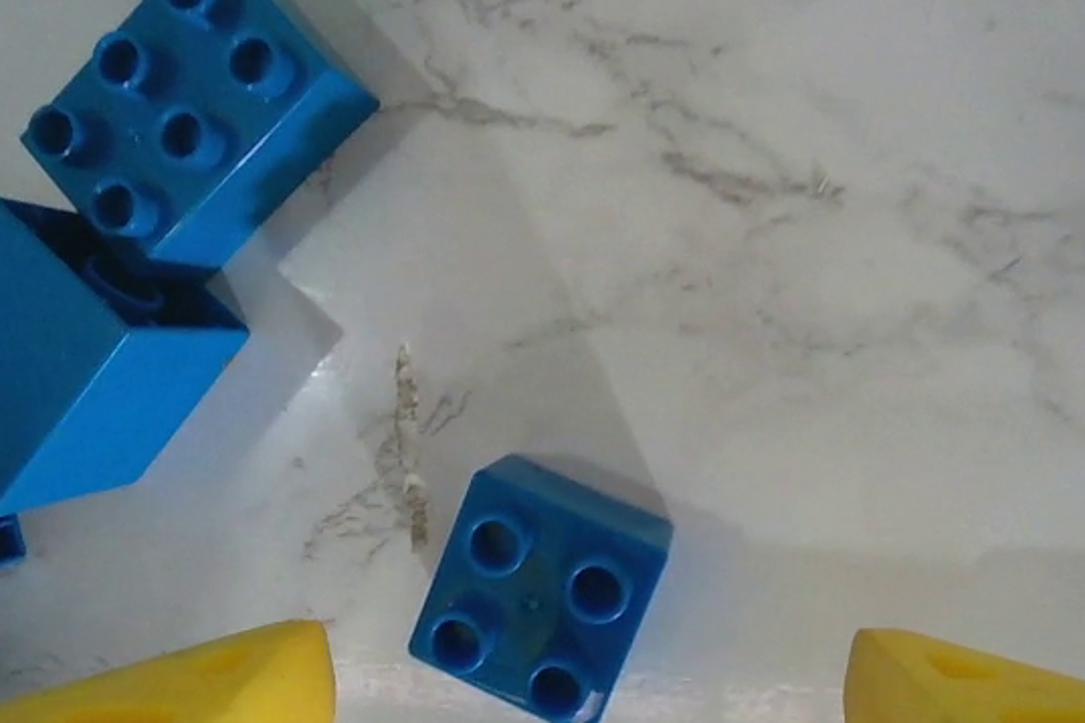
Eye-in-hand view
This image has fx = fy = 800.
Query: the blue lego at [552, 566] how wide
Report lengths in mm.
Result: Around 30 mm
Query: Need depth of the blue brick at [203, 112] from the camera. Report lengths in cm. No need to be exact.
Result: Around 12 cm
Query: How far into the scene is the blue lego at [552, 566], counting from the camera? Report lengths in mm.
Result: Around 116 mm
